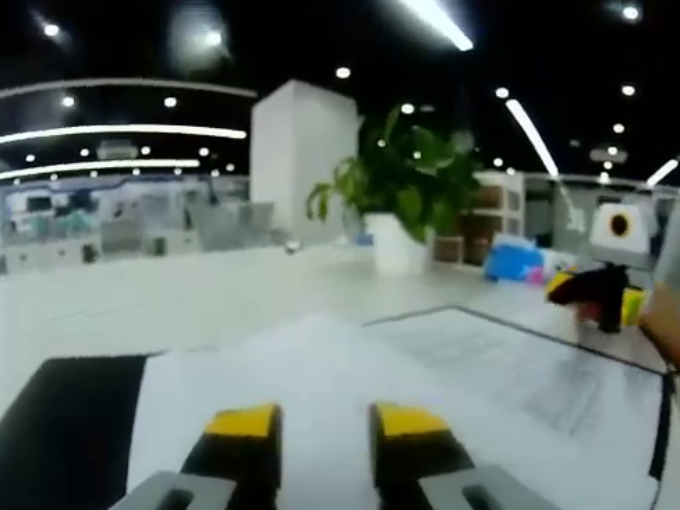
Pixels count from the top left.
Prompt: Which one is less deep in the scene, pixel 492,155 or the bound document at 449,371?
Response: Looks like the bound document at 449,371.

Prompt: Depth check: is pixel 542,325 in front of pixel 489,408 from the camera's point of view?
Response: No

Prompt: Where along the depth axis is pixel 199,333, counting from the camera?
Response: Close to 28.3 cm.

